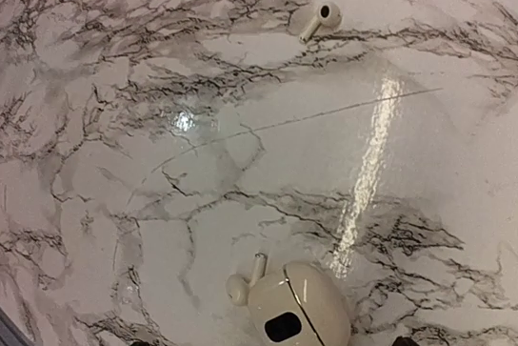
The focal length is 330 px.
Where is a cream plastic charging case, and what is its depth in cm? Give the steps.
Pixel: (295, 304)
Edges: (259, 332), (341, 296)
Apparent size = √((341 − 259)² + (332 − 296)²) = 90 px
True size ≈ 4.4 cm
Distance from the camera = focal length × true size / apparent size = 330 × 4.4 / 90 = 16.1 cm
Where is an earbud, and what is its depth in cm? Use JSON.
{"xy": [328, 16], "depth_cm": 16.9}
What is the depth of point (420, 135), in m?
0.16
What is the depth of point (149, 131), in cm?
21.4
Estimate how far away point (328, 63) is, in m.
0.18
